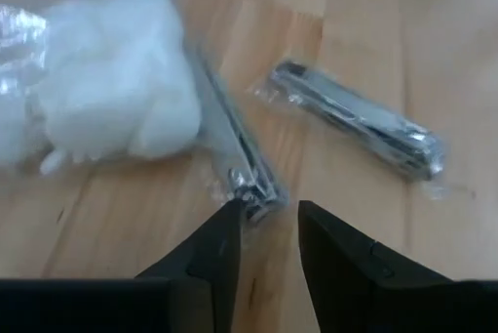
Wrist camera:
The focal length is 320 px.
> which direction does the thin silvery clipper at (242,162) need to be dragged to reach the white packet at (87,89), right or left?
Left
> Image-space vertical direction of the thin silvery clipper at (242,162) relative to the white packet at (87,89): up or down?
Down
